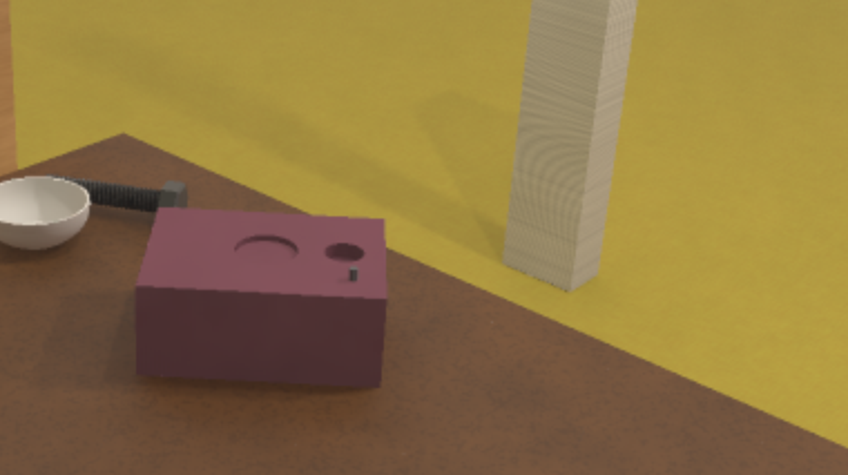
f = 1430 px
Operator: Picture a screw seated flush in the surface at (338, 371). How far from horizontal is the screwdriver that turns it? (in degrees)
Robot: 0°
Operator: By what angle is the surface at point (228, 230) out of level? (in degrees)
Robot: 1°
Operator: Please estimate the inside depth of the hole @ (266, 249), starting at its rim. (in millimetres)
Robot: 5 mm
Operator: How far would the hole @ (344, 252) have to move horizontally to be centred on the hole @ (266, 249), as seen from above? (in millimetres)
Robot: 53 mm
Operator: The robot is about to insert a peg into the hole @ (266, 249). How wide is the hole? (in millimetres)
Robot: 43 mm
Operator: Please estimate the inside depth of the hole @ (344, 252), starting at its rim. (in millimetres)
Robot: 11 mm
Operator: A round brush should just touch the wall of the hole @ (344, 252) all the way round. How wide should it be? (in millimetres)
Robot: 27 mm
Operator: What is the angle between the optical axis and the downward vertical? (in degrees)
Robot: 63°
